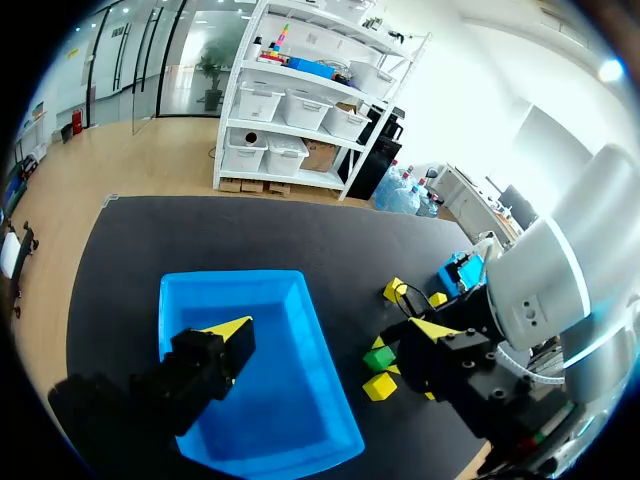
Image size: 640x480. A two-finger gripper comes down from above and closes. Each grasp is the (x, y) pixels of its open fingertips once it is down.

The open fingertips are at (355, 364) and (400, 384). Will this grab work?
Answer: No

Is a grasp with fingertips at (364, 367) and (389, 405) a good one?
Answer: No

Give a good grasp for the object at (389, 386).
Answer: [[352, 374], [399, 389]]

